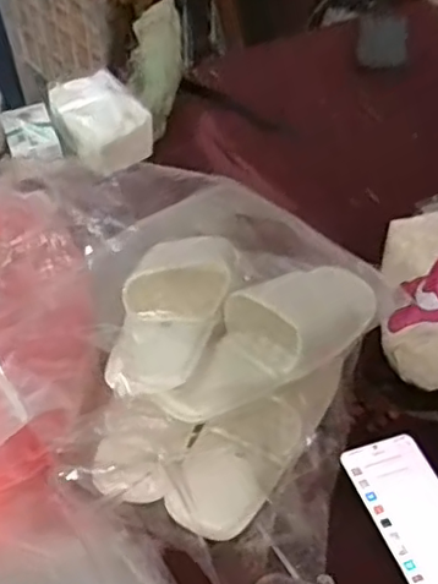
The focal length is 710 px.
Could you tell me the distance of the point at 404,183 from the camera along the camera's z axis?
125.0 cm

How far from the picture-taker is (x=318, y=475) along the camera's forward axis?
0.603 meters

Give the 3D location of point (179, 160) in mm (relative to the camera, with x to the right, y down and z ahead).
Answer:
(-58, -171, 1059)

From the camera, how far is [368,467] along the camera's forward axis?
637 millimetres

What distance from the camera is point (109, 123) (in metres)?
1.021

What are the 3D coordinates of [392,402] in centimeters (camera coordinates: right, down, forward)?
(16.9, 11.0, 70.3)

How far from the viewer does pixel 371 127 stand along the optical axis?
1.267 metres

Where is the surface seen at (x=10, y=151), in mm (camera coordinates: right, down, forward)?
(-290, -184, 1039)

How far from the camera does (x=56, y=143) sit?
3.424 feet

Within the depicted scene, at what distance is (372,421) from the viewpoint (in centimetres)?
69.3

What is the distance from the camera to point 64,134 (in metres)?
1.073

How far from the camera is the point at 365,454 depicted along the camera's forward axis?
64.9 centimetres

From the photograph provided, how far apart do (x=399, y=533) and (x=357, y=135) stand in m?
0.841

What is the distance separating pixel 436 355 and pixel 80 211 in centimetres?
34.6
